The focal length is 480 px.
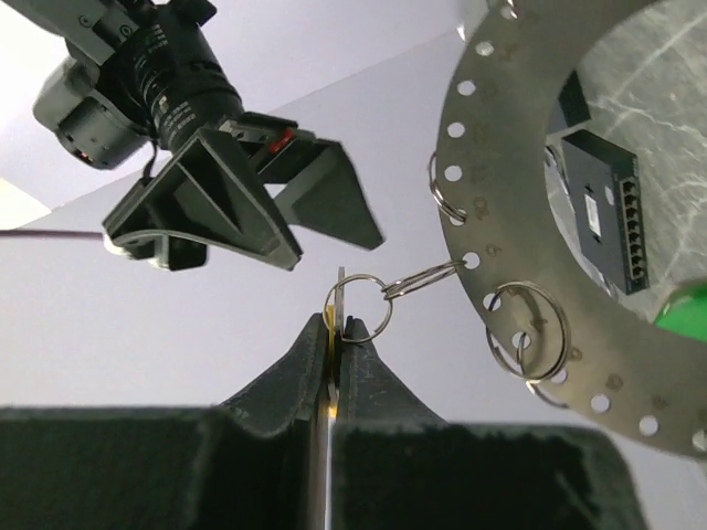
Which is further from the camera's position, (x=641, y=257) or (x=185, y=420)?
(x=641, y=257)

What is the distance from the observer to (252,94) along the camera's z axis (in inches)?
33.85

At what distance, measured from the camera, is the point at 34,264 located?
91.5cm

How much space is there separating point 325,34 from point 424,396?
60.2cm

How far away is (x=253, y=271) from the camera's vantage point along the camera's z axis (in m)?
0.80

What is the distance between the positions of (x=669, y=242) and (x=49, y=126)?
51.5cm

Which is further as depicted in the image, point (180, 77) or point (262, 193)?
point (180, 77)

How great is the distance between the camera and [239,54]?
780mm

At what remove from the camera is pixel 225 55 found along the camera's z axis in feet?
2.55

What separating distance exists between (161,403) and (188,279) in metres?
0.21

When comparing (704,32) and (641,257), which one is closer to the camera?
(704,32)

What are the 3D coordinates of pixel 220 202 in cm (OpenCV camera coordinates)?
(-6.9, -3.2, 24.9)

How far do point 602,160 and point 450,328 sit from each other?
327mm

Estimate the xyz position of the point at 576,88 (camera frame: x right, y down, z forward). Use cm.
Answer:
(22.7, -18.0, 48.1)

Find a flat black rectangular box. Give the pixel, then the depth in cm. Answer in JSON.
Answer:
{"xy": [602, 210], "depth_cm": 48.3}

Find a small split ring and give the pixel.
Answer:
(358, 304)

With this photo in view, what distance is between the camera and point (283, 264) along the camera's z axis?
0.788 ft

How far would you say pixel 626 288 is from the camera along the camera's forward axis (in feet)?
1.65

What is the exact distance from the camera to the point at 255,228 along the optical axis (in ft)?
0.80
